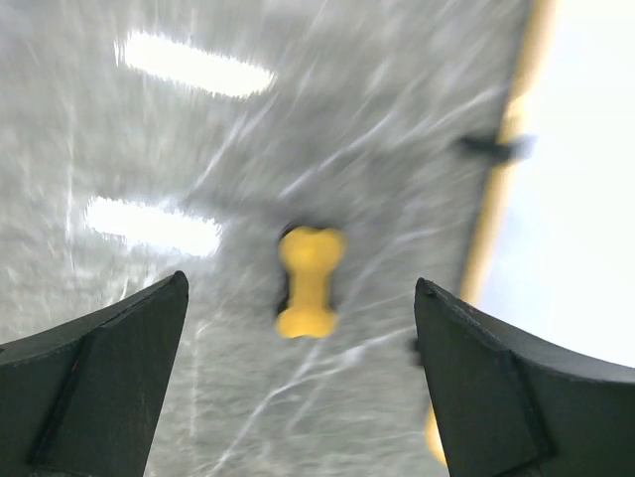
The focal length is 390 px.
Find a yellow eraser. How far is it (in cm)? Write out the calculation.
Location: (312, 252)
Edges: (309, 336), (312, 228)
Size in the image = sqrt((312 - 309)^2 + (336 - 228)^2) = 108 px
Actual size ≈ 7.1 cm
Depth = focal length * actual size / size in the image = 390 * 7.1 / 108 = 25.6 cm
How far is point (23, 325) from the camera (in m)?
0.25
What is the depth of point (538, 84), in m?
0.21
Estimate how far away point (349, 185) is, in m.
0.25
